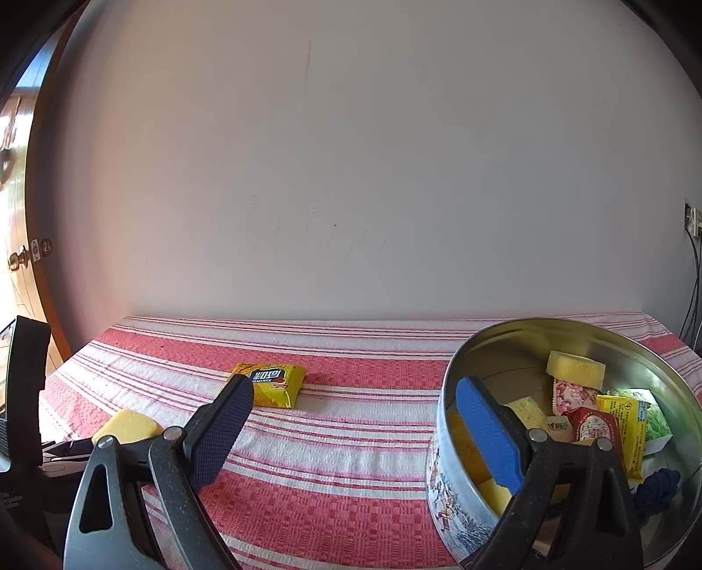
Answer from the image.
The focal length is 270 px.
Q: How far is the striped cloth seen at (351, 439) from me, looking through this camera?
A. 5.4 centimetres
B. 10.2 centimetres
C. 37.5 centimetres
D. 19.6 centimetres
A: D.
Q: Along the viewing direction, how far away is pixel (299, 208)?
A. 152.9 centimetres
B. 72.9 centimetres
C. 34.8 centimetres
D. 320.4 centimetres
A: C.
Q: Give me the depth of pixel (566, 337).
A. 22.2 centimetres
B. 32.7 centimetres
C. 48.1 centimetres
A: A.
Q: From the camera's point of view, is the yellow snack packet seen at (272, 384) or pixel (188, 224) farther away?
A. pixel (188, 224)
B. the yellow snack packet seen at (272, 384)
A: A.
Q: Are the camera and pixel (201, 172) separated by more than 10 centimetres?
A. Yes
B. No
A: A.
